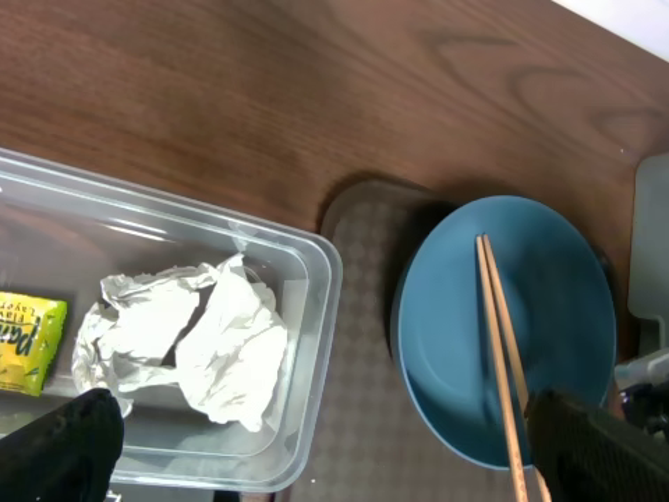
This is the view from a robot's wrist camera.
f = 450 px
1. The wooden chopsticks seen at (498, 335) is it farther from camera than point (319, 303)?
yes
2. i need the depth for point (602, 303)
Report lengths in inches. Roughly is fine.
roughly 15 inches
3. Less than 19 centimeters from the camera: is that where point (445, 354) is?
no
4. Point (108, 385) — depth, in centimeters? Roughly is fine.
roughly 26 centimeters
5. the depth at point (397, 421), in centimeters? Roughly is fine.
roughly 35 centimeters
